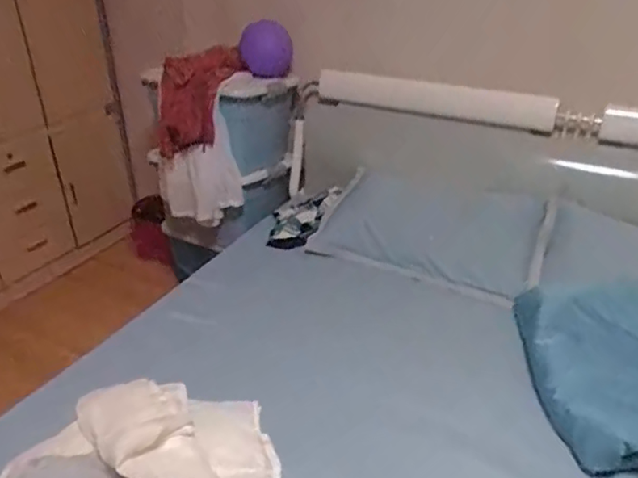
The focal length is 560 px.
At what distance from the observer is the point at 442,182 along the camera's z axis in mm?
1769

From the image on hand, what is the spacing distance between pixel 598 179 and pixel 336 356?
963mm

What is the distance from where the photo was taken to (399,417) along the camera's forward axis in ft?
5.187

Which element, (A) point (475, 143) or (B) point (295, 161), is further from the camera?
(B) point (295, 161)

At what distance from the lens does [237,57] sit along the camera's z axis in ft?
6.068

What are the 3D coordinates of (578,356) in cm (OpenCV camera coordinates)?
(57.9, 26.2, 124.7)

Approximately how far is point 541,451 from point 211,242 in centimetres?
132.4

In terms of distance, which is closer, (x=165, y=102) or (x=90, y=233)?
(x=165, y=102)

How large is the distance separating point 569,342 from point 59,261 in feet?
6.703

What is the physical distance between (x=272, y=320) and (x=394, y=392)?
41.3 cm

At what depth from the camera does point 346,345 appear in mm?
1659

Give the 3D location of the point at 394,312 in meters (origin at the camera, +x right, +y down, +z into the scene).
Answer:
(0.224, 0.219, 1.661)

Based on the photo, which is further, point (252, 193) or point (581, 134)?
point (252, 193)

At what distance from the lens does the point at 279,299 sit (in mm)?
1701

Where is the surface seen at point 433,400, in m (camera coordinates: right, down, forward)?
(0.324, 0.456, 1.584)

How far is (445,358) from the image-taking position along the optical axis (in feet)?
5.279

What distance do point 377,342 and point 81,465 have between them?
0.894m

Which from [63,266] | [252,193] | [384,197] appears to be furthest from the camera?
[63,266]

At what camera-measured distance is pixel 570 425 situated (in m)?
1.149

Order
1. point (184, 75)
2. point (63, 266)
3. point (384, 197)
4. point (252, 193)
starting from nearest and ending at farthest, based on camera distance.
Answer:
point (184, 75)
point (384, 197)
point (252, 193)
point (63, 266)

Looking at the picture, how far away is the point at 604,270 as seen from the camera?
65.39 inches

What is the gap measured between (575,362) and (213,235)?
133.2 centimetres

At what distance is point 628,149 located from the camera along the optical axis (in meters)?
1.685
